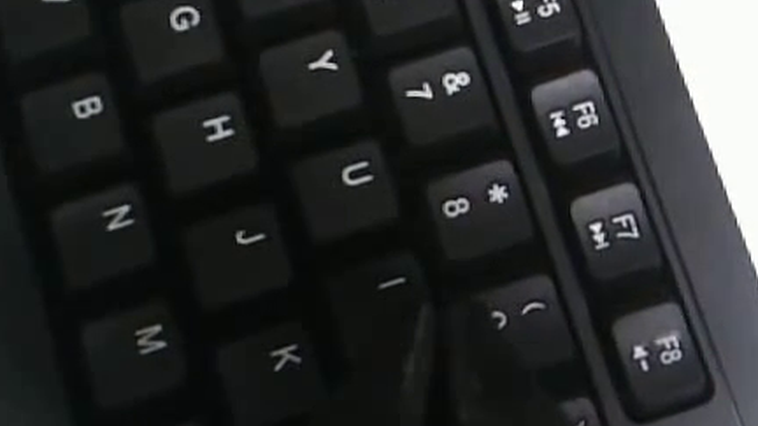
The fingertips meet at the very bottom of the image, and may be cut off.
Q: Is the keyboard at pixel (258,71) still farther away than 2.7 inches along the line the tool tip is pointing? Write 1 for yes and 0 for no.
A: 0
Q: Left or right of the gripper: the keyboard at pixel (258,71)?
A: left
